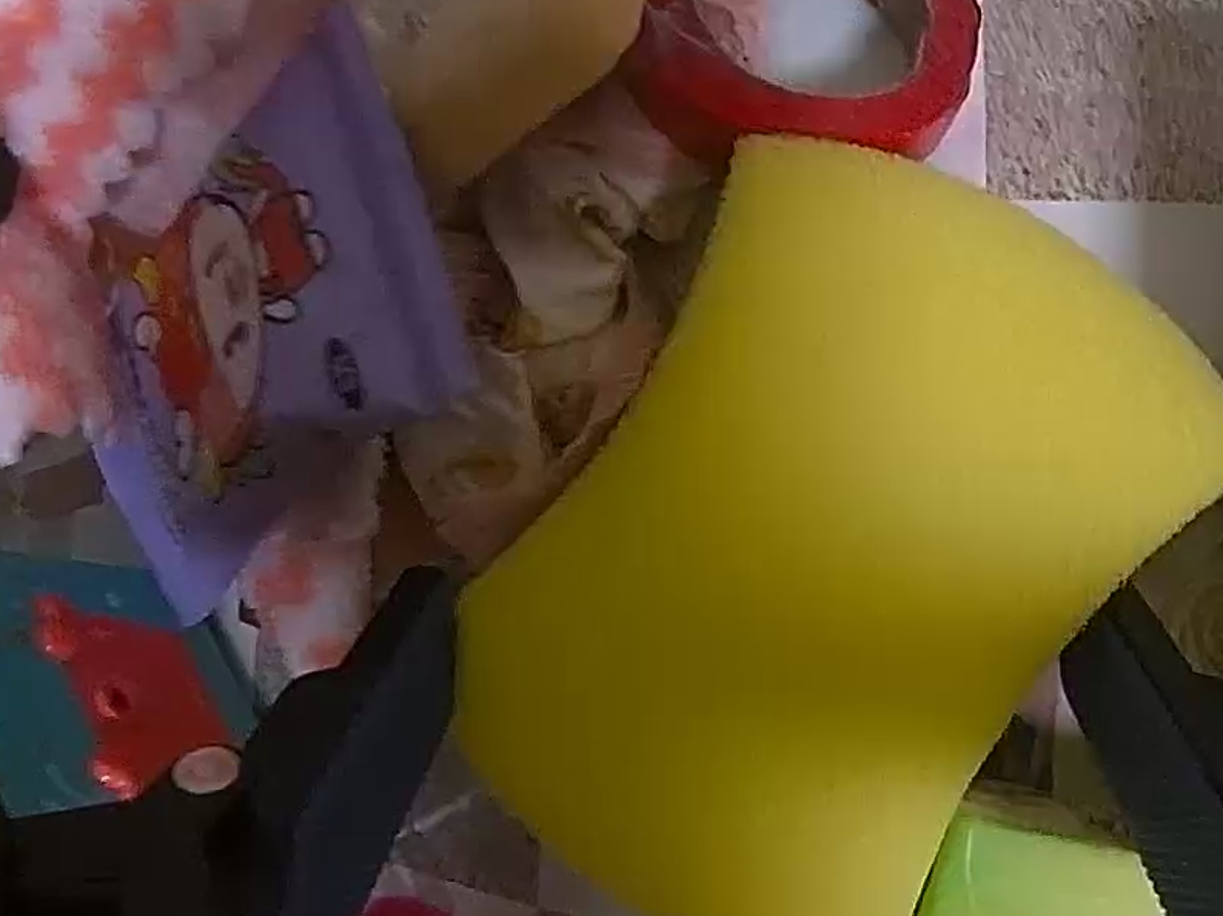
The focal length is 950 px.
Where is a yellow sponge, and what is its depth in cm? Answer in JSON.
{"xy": [904, 436], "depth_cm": 10.2}
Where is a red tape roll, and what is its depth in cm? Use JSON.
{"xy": [700, 96], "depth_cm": 13.4}
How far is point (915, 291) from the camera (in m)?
0.106
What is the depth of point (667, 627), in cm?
10.2
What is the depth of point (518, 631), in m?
0.106
